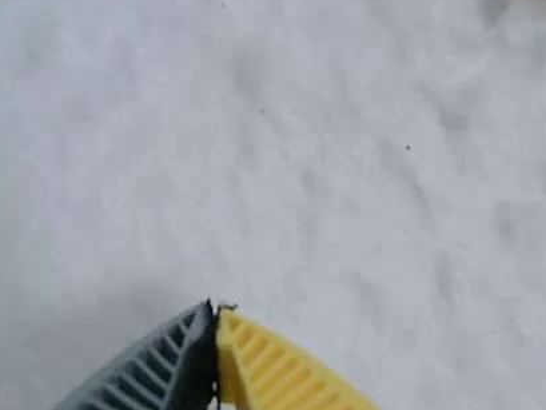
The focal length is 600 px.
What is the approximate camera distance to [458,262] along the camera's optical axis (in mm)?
137

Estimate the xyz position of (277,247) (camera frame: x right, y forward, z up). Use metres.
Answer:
(0.001, 0.142, -0.010)

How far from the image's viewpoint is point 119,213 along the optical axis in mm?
147

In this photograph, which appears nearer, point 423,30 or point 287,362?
point 287,362

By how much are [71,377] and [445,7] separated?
127 mm

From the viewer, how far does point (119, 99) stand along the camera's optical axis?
0.154 meters

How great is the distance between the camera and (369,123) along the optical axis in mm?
147

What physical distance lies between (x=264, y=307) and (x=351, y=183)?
0.036m

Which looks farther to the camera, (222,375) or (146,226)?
(146,226)

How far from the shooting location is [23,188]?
0.496 ft

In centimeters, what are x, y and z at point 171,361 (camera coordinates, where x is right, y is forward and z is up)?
(-1.9, 11.3, -3.0)

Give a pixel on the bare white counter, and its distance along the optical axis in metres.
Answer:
[28,99], 0.157 metres

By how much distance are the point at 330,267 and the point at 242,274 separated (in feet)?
0.068

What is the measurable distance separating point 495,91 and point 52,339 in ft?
0.397

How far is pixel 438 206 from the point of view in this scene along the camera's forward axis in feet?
0.462

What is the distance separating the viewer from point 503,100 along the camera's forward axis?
0.479 feet

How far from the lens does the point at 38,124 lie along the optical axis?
155 mm
